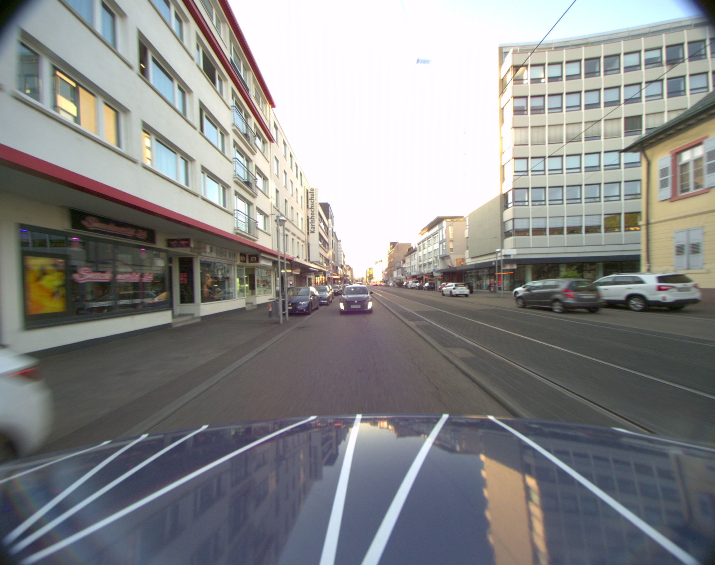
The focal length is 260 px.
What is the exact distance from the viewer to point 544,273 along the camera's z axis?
110 ft

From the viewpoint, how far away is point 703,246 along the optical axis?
39.4 feet

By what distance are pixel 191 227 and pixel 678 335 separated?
14.6 metres

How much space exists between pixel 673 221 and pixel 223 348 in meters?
21.4

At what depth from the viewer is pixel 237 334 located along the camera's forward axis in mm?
8736

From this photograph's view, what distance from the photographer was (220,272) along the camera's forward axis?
13.7 m

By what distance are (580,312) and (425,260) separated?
54621mm

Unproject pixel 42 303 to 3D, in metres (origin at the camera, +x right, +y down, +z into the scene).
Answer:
(-6.74, 0.44, 5.53)

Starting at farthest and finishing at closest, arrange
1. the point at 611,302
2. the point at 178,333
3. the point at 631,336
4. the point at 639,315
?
1. the point at 639,315
2. the point at 611,302
3. the point at 178,333
4. the point at 631,336

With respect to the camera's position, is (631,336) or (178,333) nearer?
(631,336)

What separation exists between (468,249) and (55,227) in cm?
4118

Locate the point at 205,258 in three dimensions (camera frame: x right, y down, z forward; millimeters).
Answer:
(-6509, -1021, 11021)

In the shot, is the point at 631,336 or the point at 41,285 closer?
the point at 41,285

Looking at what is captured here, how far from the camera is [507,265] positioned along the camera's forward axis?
1031 inches

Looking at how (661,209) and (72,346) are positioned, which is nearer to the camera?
(72,346)

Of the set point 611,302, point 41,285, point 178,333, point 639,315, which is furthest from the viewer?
point 639,315

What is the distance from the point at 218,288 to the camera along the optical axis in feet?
44.9

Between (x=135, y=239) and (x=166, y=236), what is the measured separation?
1107mm

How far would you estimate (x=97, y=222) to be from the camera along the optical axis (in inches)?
258

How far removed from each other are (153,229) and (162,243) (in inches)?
51.7

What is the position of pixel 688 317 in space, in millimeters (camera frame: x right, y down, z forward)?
(12978, 1387, 9903)

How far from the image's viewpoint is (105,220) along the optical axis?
650 cm

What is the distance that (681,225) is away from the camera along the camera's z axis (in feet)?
42.3
